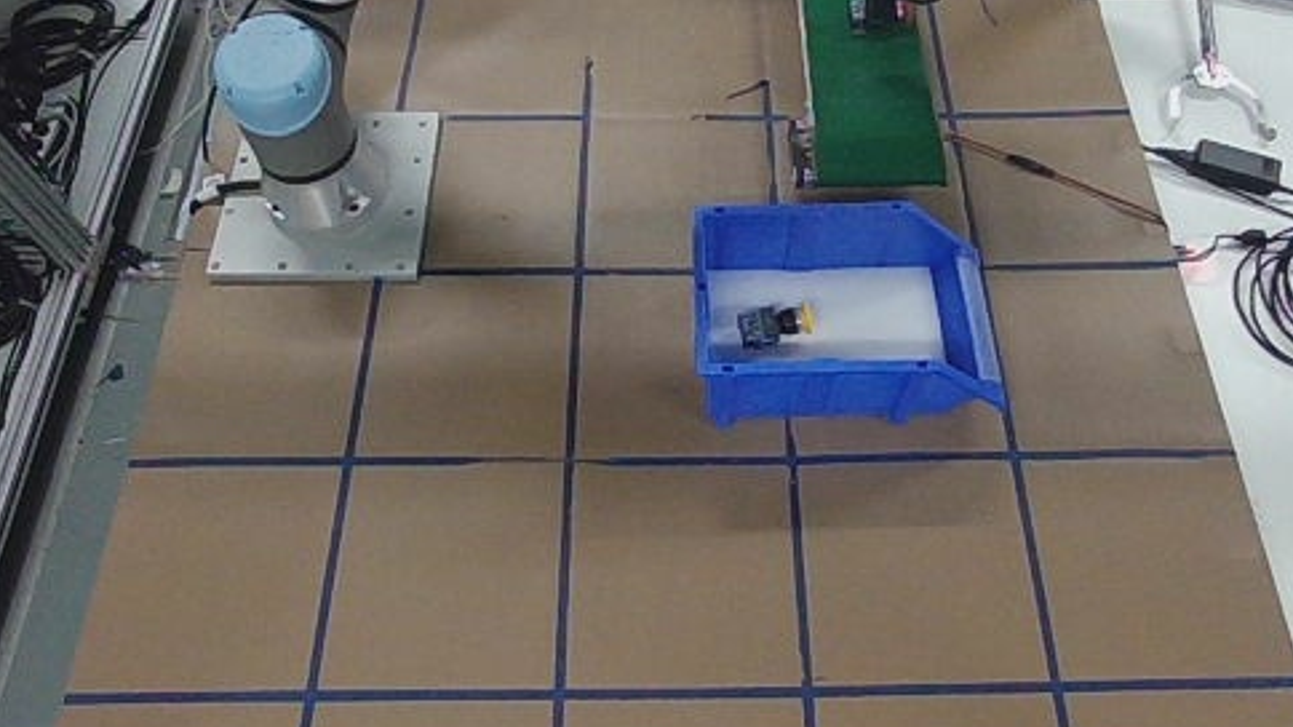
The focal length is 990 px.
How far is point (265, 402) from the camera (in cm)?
109.4
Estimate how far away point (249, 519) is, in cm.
103.2
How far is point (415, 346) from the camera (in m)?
1.133
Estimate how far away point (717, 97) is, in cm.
131.0
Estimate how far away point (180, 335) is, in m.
1.142
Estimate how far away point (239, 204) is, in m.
1.208
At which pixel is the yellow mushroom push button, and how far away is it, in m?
(760, 327), 1.081 m
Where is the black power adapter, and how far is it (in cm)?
(1216, 161), 132.5 cm
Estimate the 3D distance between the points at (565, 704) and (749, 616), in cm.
19.7
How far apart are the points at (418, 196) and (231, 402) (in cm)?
32.6
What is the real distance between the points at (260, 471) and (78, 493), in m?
1.101
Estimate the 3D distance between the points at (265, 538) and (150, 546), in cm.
11.6
